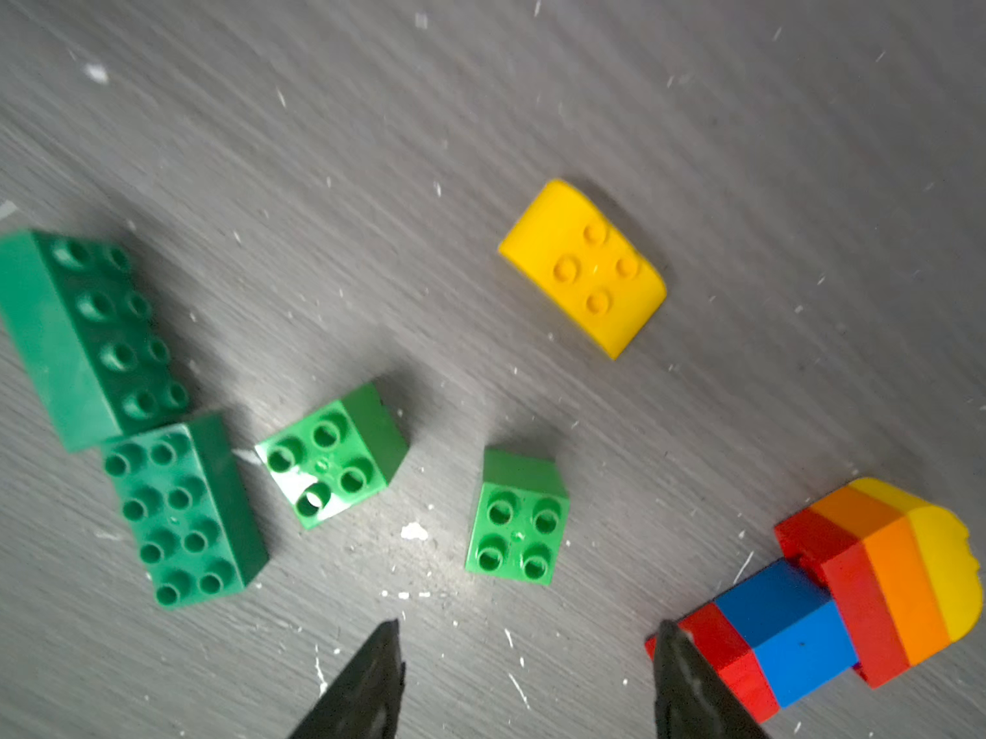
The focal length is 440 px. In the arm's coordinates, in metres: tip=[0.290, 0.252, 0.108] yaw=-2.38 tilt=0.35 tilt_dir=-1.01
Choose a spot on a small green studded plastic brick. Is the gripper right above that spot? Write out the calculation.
Small green studded plastic brick: at (525, 507)
Spot straight below the gripper: (528, 529)
Error right in the picture ≈ -0.001 m
Error up in the picture ≈ 0.008 m
Picture right, in the arm's axes = (cos(yaw), sin(yaw)) = (cos(-2.38), sin(-2.38)) = (-0.724, -0.690)
Picture up, in the arm's axes = (-sin(yaw), cos(yaw)) = (0.690, -0.724)
Move = error right * picture right + error up * picture up = -0.001 * (-0.724, -0.690) + 0.008 * (0.690, -0.724) = (0.006, -0.005) m
Goal = tip + move = (0.290, 0.252) + (0.006, -0.005) = (0.296, 0.247) m
Distance to move = sqrt(0.006^2 + (-0.005)^2) = 0.008 m
Lined up (within 0.02 m)? 0.008 < 0.02, so yes
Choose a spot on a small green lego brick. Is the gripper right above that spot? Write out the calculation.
Small green lego brick: at (334, 458)
Spot straight below the gripper: (528, 529)
Error right in the picture ≈ -0.066 m
Error up in the picture ≈ 0.022 m
Picture right, in the arm's axes = (cos(yaw), sin(yaw)) = (cos(-2.38), sin(-2.38)) = (-0.724, -0.690)
Picture up, in the arm's axes = (-sin(yaw), cos(yaw)) = (0.690, -0.724)
Move = error right * picture right + error up * picture up = -0.066 * (-0.724, -0.690) + 0.022 * (0.690, -0.724) = (0.063, 0.030) m
Goal = tip + move = (0.290, 0.252) + (0.063, 0.030) = (0.353, 0.282) m
Distance to move = sqrt(0.063^2 + 0.030^2) = 0.070 m
Lined up (within 0.02 m)? 0.070 >= 0.02, so no
